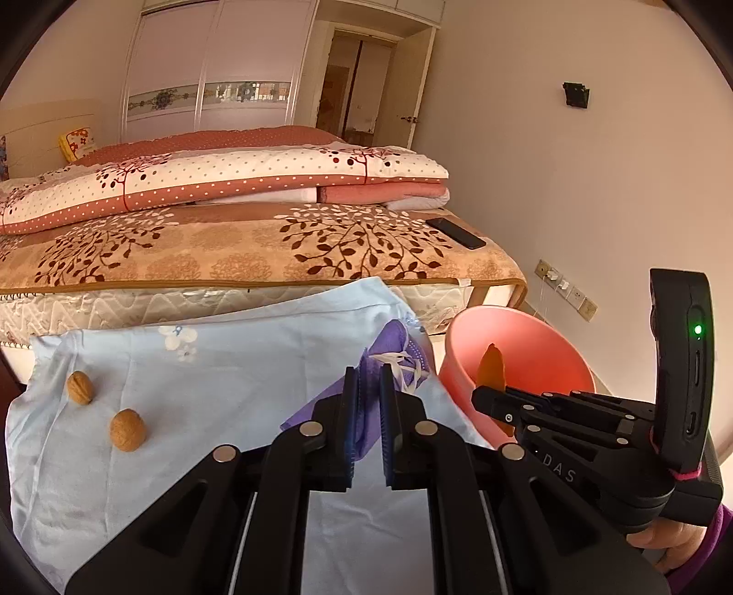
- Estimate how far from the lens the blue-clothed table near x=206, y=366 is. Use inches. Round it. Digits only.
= 10
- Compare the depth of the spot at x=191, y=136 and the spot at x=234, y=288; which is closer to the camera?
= spot at x=234, y=288
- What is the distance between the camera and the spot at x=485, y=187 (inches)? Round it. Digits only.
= 64
